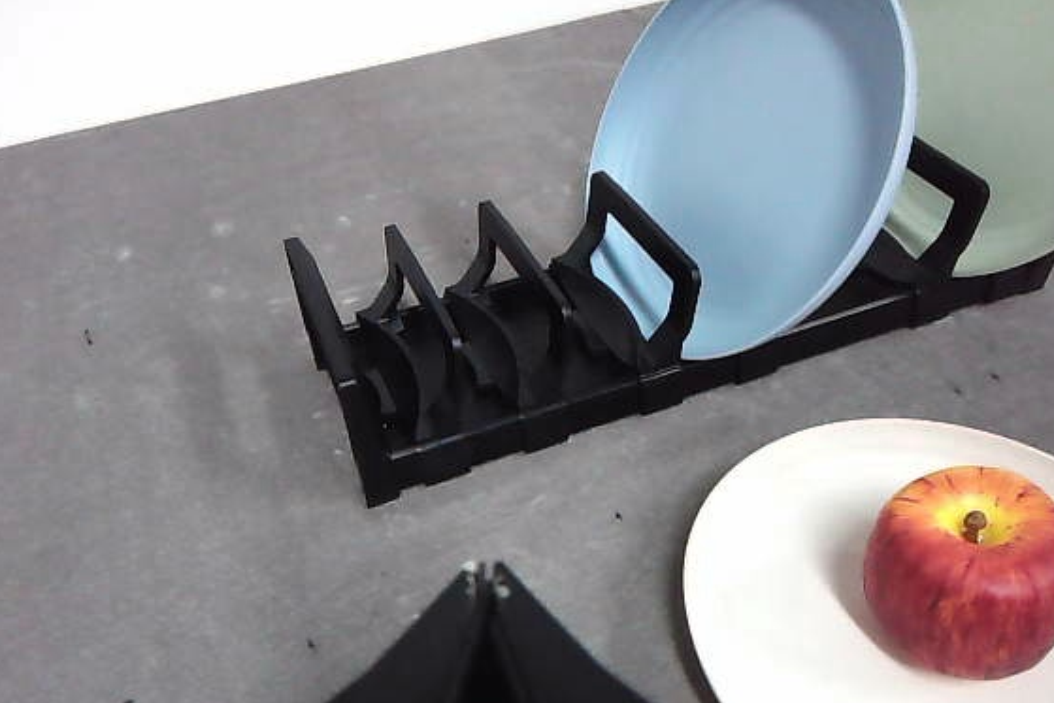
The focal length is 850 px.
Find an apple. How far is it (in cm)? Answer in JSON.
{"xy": [971, 545], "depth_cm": 29.3}
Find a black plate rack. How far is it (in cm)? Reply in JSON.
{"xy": [511, 381], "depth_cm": 43.1}
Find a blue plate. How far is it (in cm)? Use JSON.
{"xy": [758, 121], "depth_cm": 42.8}
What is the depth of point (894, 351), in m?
0.461
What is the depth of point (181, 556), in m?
0.388
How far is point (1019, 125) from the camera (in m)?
0.452
